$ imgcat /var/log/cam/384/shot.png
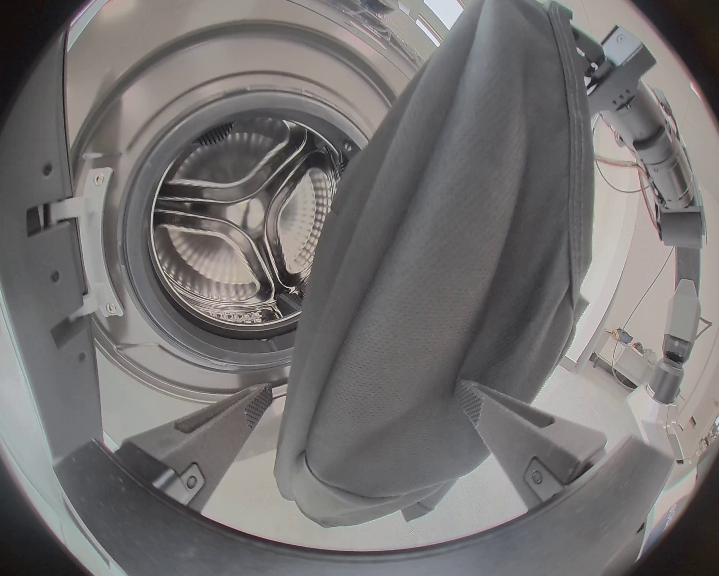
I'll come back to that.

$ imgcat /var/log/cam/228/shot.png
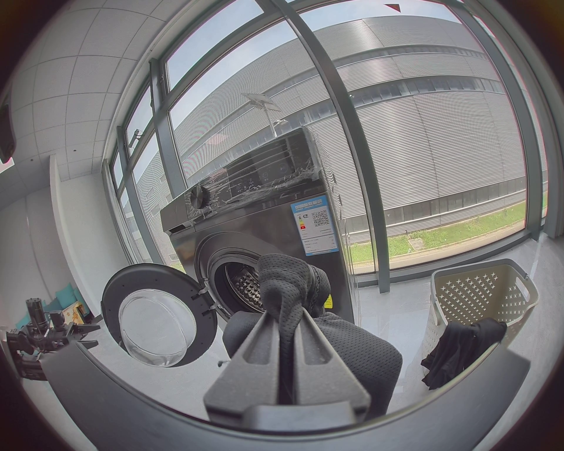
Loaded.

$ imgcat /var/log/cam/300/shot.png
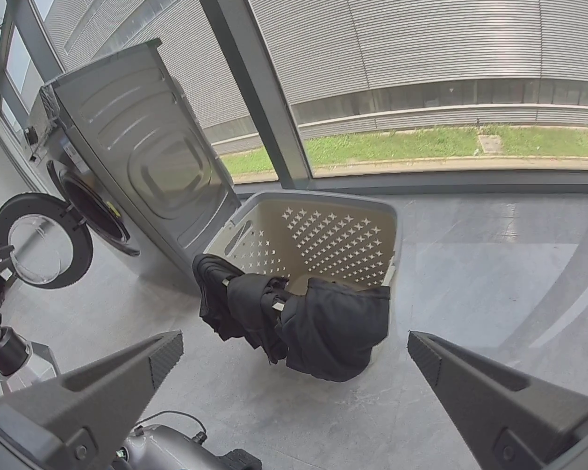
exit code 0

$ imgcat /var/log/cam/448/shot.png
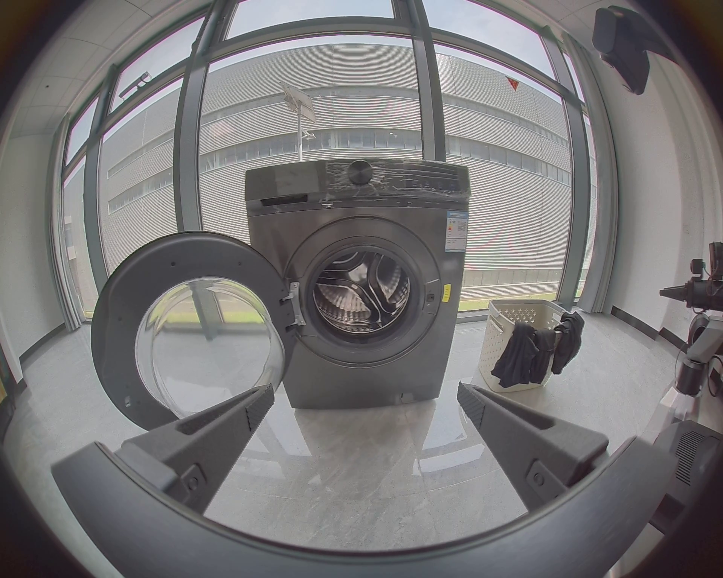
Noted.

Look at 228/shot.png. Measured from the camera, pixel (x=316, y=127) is 75.4cm away.
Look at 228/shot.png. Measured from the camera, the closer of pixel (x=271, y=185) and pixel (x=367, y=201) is pixel (x=271, y=185).
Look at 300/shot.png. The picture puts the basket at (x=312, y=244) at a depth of 66.7cm.
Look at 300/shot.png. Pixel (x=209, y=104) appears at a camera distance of 94.2cm.
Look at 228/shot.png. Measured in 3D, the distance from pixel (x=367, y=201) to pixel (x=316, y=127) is 48.9cm.
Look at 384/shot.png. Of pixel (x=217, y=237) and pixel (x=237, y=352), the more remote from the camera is pixel (x=217, y=237).
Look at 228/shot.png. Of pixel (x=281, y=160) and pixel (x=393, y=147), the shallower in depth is pixel (x=281, y=160).
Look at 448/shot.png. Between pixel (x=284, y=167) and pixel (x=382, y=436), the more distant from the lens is pixel (x=382, y=436).
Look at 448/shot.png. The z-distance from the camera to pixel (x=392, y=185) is 43.0cm.
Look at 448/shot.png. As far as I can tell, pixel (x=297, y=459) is 49.7cm from the camera.
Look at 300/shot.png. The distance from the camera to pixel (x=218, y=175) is 84.3cm.
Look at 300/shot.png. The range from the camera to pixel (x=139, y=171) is 57.2cm.
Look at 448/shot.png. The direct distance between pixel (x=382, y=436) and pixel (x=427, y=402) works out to 23.6cm.
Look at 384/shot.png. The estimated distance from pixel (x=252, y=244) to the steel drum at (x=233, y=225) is 6.2cm.
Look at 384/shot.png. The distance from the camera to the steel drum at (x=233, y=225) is 36.9cm.
